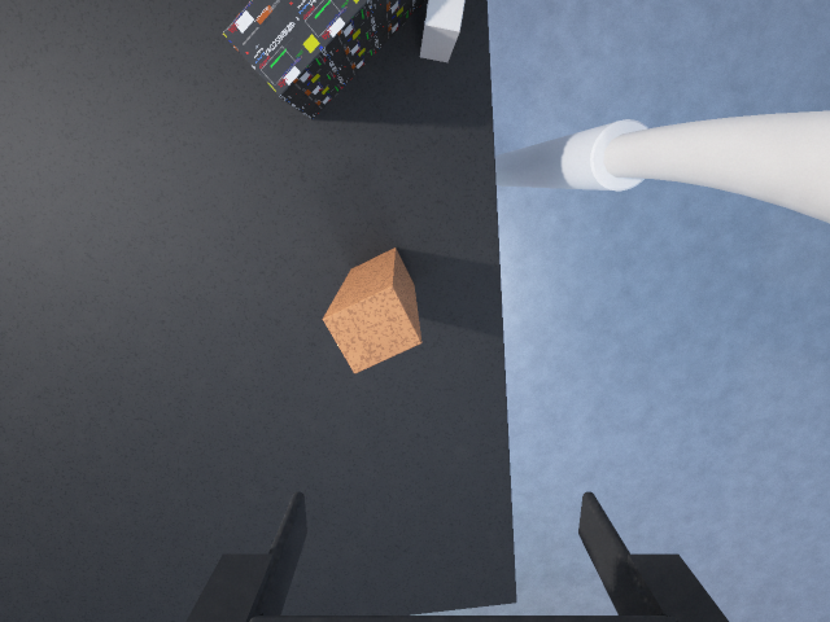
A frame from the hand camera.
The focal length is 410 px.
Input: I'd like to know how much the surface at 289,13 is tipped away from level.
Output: 0 degrees
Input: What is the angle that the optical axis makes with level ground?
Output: 72 degrees
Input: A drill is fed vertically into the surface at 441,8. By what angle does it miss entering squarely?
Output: 0 degrees
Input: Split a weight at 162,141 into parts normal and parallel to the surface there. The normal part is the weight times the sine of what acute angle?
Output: 90 degrees
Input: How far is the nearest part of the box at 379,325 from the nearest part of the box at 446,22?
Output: 24.4 centimeters
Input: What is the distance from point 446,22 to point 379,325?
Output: 31.3 centimeters
